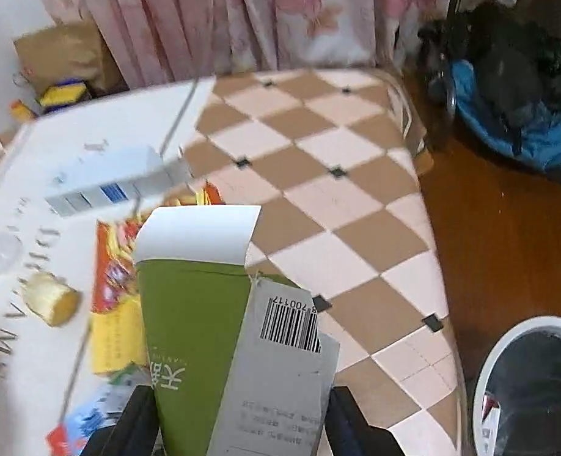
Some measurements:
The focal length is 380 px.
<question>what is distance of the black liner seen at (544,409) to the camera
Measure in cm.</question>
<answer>I'd estimate 45.6 centimetres.</answer>
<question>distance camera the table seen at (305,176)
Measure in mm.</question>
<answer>317 millimetres.</answer>
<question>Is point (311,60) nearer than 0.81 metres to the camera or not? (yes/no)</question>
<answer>no</answer>
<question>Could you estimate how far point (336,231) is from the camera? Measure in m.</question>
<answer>Estimated at 0.286 metres.</answer>
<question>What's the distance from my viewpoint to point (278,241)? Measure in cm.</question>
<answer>Approximately 28.4 centimetres.</answer>
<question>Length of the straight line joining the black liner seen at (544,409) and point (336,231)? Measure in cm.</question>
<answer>About 51.1 centimetres apart.</answer>
